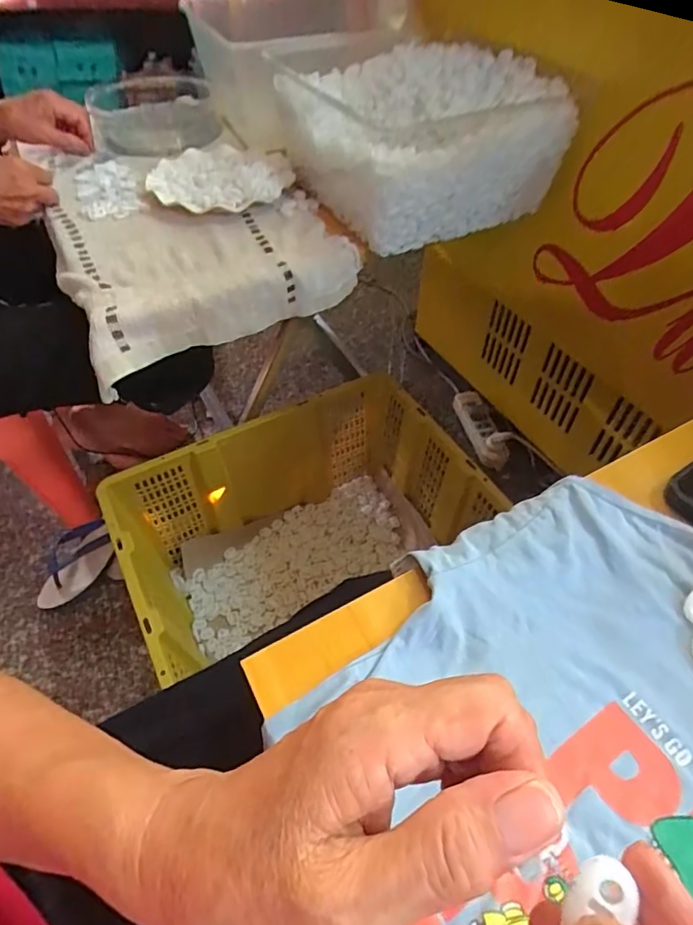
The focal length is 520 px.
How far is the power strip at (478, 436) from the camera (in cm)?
108.4
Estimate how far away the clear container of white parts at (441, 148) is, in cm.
69.9
